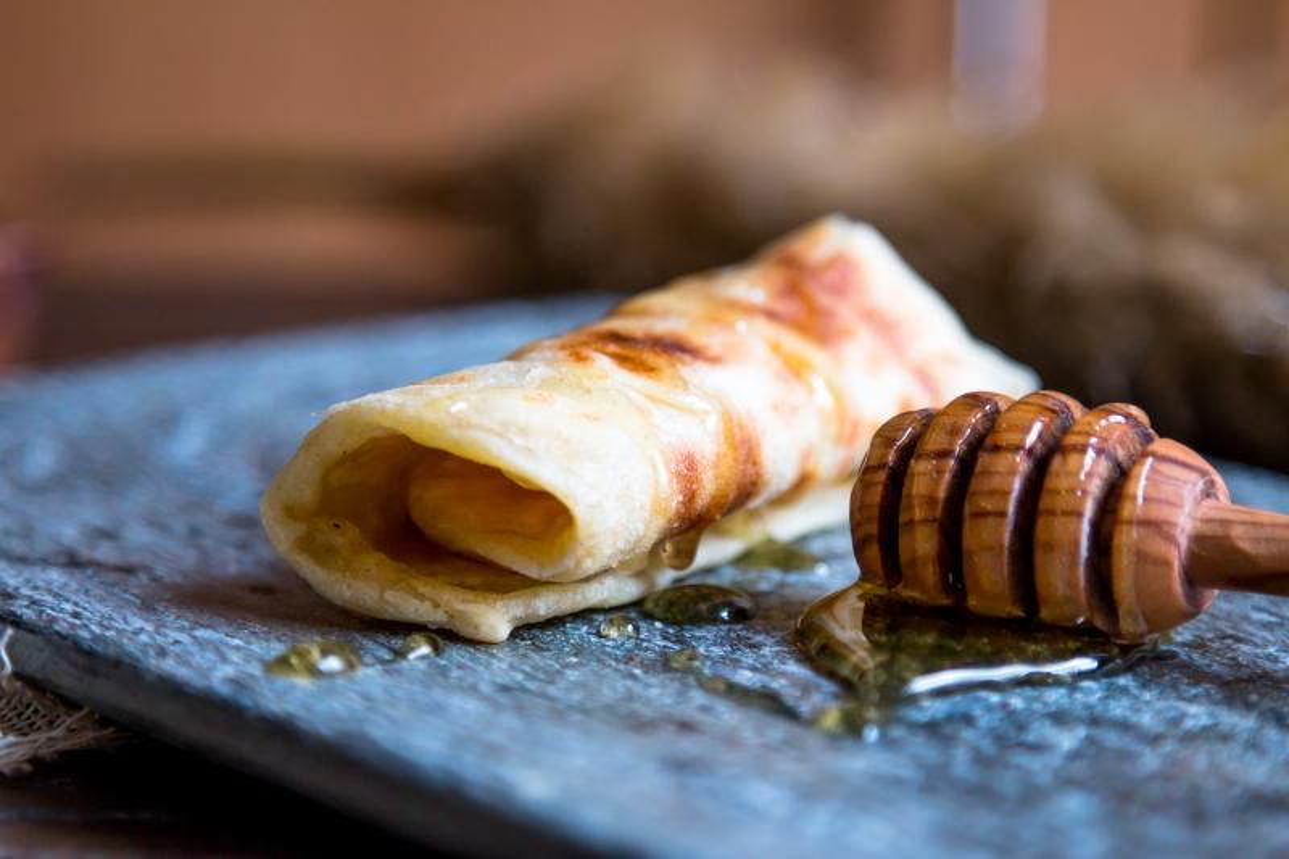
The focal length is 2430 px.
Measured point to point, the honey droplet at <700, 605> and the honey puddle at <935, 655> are 4 centimeters apart.
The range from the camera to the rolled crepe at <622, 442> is 29 centimeters.
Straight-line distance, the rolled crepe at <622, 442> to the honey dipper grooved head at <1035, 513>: 5 centimeters.
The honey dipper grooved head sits 28 centimeters from the camera.
